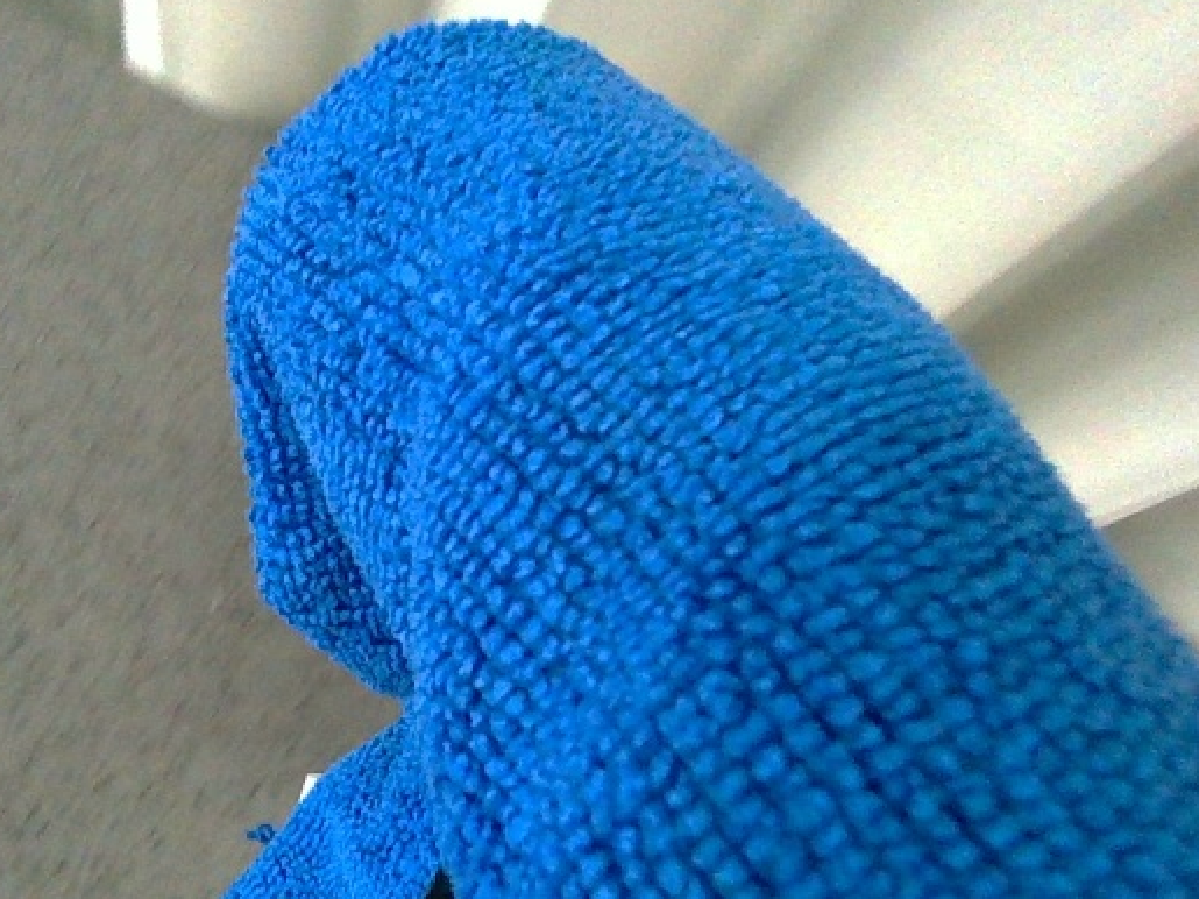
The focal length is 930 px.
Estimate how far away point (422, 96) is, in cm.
8.8
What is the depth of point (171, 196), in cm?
41.6
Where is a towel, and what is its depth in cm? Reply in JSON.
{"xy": [678, 588], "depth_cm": 6.2}
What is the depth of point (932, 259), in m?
0.356
